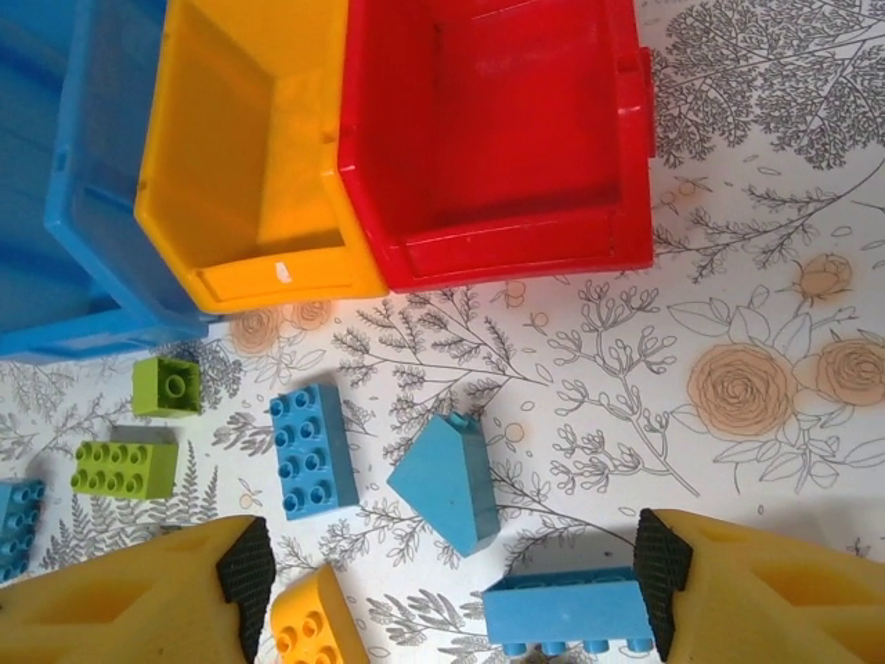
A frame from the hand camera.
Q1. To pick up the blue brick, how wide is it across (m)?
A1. 0.036

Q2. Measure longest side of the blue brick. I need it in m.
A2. 0.062

